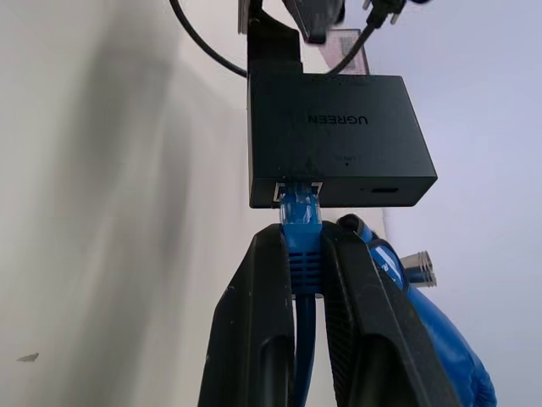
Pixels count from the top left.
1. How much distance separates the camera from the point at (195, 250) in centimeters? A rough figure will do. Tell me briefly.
About 23cm.
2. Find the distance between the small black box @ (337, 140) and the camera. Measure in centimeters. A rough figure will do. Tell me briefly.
Looks like 11cm.
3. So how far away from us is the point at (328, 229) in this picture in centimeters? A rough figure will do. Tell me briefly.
Close to 9cm.
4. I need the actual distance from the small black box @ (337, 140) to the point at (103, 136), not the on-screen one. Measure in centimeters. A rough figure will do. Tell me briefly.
~14cm
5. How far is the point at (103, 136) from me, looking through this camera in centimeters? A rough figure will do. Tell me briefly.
19cm or so.
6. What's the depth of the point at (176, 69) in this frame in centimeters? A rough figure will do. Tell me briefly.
I'd say 27cm.
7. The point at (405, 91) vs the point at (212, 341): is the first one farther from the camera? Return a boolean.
True
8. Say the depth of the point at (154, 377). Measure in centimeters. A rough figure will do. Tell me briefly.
Approximately 18cm.
